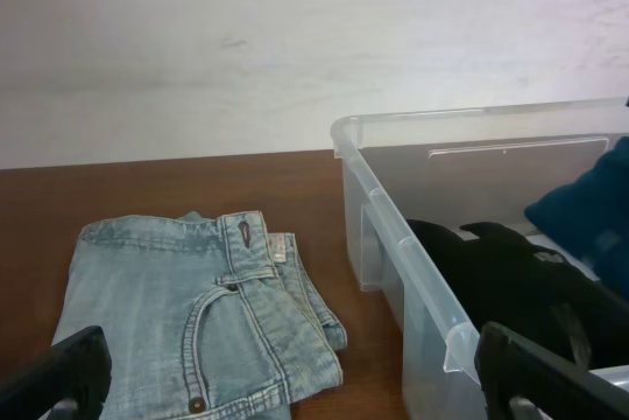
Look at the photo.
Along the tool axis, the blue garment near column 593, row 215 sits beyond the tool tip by 0.25 m.
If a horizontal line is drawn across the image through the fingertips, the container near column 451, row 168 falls above it.
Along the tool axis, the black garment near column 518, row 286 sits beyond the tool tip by 0.13 m.
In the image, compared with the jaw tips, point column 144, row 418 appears lower.
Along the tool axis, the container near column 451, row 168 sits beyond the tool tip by 0.29 m.
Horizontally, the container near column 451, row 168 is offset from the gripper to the right.
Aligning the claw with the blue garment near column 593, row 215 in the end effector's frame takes 0.28 m right and 0.09 m down.
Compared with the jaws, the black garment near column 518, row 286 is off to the right.
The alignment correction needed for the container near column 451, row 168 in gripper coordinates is 0.16 m right and 0.06 m down.
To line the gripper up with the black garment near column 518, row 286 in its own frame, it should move 0.15 m right and 0.08 m down.
